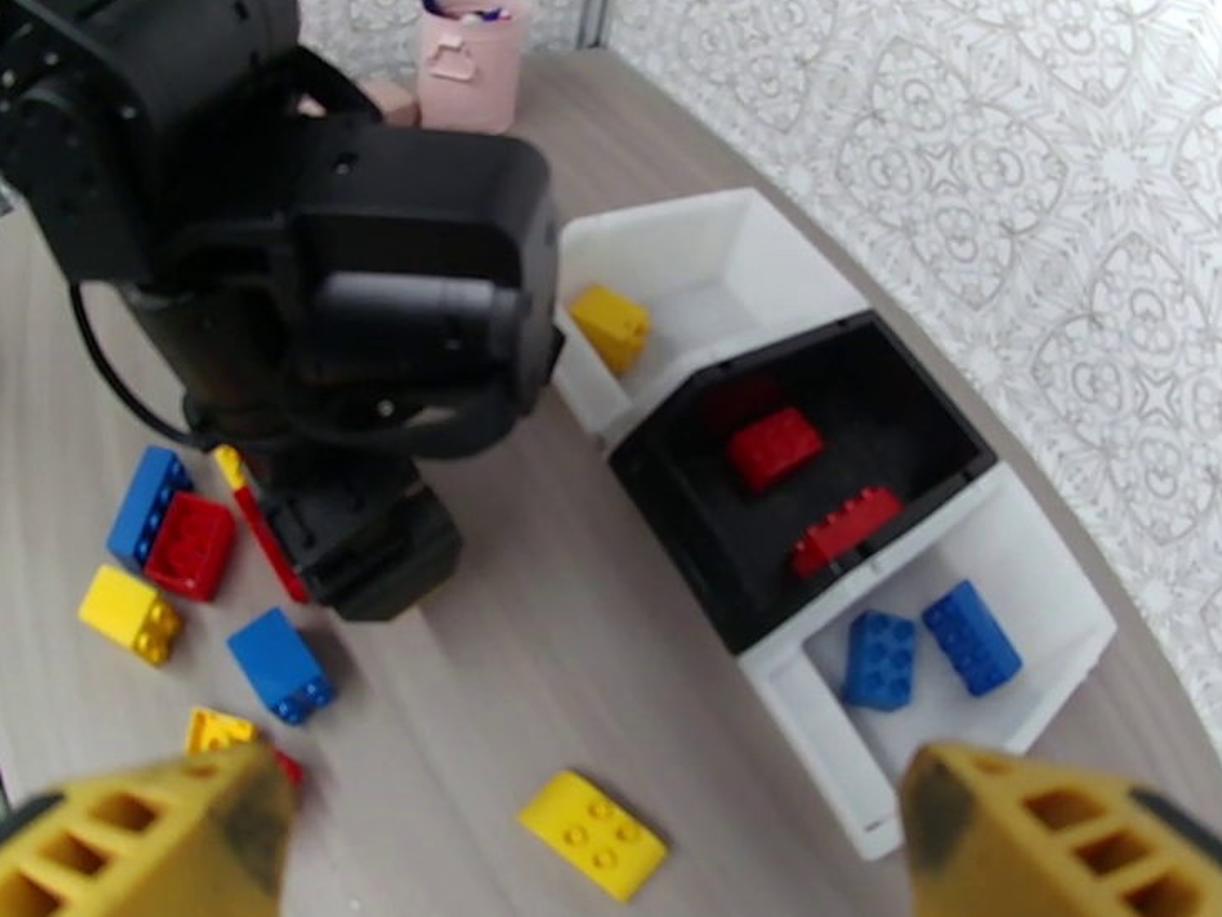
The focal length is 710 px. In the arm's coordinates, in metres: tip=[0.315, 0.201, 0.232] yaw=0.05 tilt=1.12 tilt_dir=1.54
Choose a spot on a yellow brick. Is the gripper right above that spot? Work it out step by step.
Yellow brick: at (570, 813)
Spot straight below the gripper: (527, 859)
Offset right in the image ≈ 0.017 m
Offset up in the image ≈ 0.020 m
Image right, in the arm's axes = (cos(yaw), sin(yaw)) = (cos(0.05), sin(0.05)) = (0.999, 0.050)
Image up, in the arm's axes = (-sin(yaw), cos(yaw)) = (-0.050, 0.999)
Move = offset right × image right + offset up × image up = 0.017 × (0.999, 0.050) + 0.020 × (-0.050, 0.999) = (0.016, 0.021) m
Target = tip + move = (0.315, 0.201) + (0.016, 0.021) = (0.331, 0.222) m
Length of the move = √(0.016² + 0.021²) = 0.026 m
Lined up (within 0.02 m)? 0.026 ≥ 0.02, so no
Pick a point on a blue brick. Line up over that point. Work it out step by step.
Blue brick: at (961, 622)
Spot straight below the gripper: (527, 859)
Offset right in the image ≈ 0.227 m
Offset up in the image ≈ 0.108 m
Image right, in the arm's axes = (cos(yaw), sin(yaw)) = (cos(0.05), sin(0.05)) = (0.999, 0.050)
Image up, in the arm's axes = (-sin(yaw), cos(yaw)) = (-0.050, 0.999)
Move = offset right × image right + offset up × image up = 0.227 × (0.999, 0.050) + 0.108 × (-0.050, 0.999) = (0.221, 0.119) m
Target = tip + move = (0.315, 0.201) + (0.221, 0.119) = (0.536, 0.320) m
Length of the move = √(0.221² + 0.119²) = 0.251 m
Lined up to begin with (within 0.02 m)? 0.251 ≥ 0.02, so no
